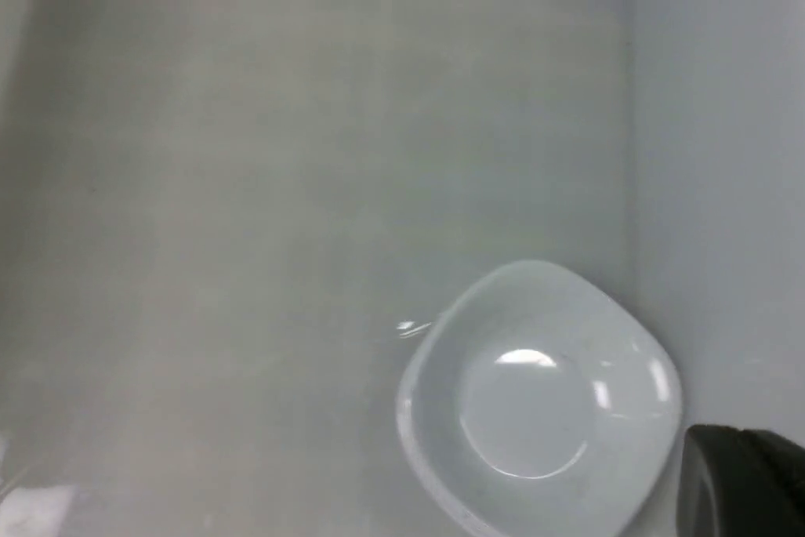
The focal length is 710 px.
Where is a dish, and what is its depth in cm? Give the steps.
Pixel: (540, 397)
Opposite edges: (429, 332), (647, 495)
Apparent size = √((647 − 429)² + (495 − 332)²) = 272 px
Real size ≈ 13.2 cm
Distance = focal length × real size ÷ apparent size = 710 × 13.2 ÷ 272 = 34.5 cm
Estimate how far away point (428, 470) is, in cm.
32.9
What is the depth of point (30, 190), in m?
0.33
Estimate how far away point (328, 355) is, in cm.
34.6
